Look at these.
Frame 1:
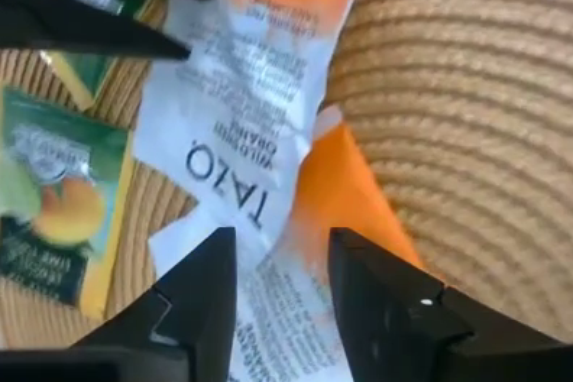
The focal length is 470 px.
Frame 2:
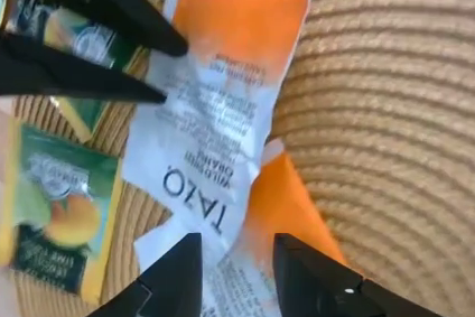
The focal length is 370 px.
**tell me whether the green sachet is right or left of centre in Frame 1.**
left

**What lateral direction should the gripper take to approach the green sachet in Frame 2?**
left

